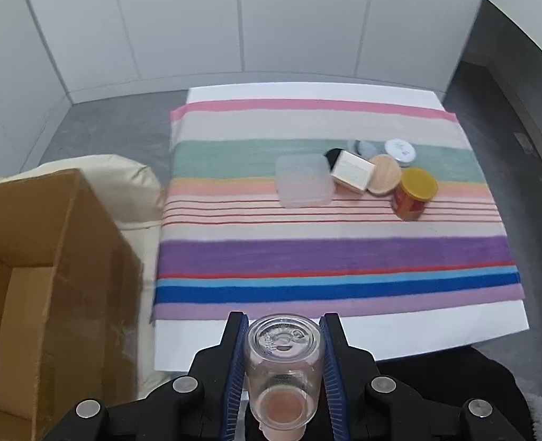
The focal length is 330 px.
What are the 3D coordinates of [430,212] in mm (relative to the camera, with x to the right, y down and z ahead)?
(252, -16, 472)

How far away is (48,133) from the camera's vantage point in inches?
47.75

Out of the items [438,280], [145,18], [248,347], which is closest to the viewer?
[248,347]

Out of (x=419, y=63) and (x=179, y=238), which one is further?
(x=419, y=63)

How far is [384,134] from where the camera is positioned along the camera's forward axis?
1.844 ft

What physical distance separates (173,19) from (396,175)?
1.078m

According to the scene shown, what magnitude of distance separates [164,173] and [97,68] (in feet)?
2.240

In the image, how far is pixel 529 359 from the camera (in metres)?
0.732

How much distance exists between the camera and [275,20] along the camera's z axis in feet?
3.485

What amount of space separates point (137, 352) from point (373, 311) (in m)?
0.330

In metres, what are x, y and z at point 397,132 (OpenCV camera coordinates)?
(0.236, -0.169, 0.566)

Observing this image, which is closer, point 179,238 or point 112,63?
point 179,238

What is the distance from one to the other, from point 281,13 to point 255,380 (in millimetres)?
1244

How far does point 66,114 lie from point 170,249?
1.376 metres

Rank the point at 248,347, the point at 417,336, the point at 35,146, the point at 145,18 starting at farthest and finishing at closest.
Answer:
1. the point at 35,146
2. the point at 145,18
3. the point at 417,336
4. the point at 248,347

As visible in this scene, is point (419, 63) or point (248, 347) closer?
point (248, 347)

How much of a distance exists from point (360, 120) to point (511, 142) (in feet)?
3.919

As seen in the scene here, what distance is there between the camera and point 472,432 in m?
0.050

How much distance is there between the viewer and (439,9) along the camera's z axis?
921 mm

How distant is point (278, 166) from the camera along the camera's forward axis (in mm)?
487

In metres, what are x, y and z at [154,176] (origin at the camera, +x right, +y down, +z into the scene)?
(-0.181, -0.069, 0.480)

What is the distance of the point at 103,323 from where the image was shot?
1.035 feet

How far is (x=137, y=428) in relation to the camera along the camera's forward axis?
62 mm
